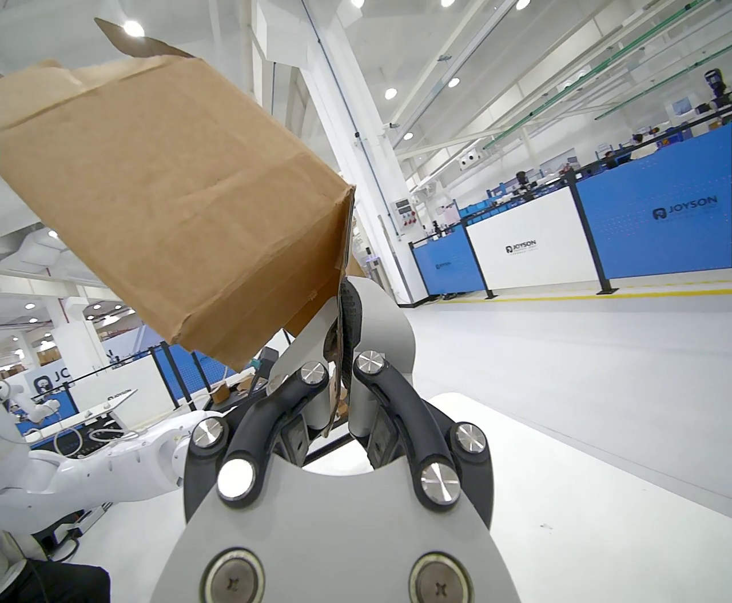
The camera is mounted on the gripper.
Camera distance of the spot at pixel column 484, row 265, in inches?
Looks like 143.6 in.

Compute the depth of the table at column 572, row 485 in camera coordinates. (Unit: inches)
The camera is 13.4 in from the table at column 572, row 485.

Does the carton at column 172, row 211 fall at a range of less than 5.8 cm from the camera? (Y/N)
N

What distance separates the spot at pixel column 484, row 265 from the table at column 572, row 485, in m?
It comes to 3.663 m.

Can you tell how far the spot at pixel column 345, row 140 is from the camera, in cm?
It's about 308.1 cm away.

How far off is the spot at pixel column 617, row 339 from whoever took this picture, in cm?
Somewhere near 170.1 cm.

